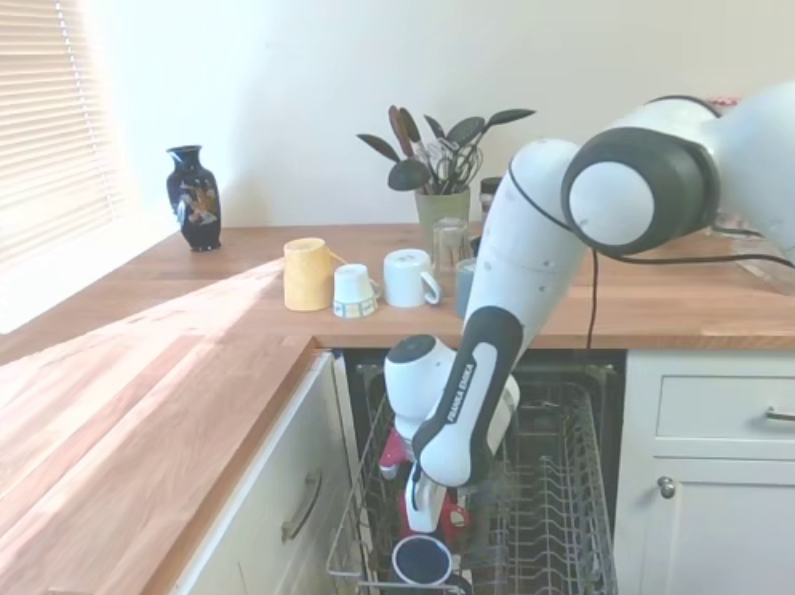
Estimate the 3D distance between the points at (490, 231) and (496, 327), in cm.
10.4
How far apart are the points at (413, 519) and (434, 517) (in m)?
0.031
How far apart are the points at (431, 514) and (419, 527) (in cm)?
2.6
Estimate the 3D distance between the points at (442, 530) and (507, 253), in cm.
49.1
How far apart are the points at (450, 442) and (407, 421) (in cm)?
13.4
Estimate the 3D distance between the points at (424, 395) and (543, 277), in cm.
25.8
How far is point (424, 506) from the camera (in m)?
0.860
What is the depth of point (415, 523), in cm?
87.7
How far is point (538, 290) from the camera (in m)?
0.666
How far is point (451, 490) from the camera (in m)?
1.030
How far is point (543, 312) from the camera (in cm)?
67.8
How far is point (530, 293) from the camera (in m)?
0.666
